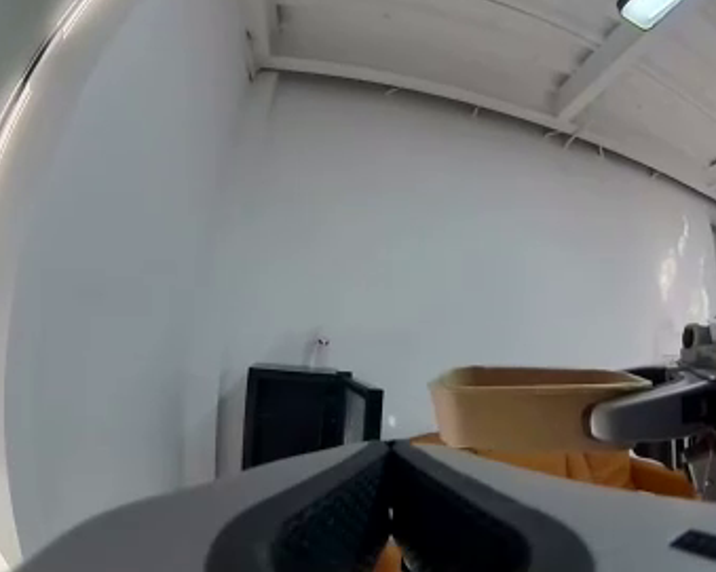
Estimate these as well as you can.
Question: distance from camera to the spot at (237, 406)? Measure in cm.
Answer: 144.7 cm

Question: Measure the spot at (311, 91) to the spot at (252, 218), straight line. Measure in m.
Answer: 0.910 m

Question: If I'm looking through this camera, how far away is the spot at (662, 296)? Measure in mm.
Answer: 1855 mm

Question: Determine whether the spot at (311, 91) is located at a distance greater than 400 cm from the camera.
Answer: no

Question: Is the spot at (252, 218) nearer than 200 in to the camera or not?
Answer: yes

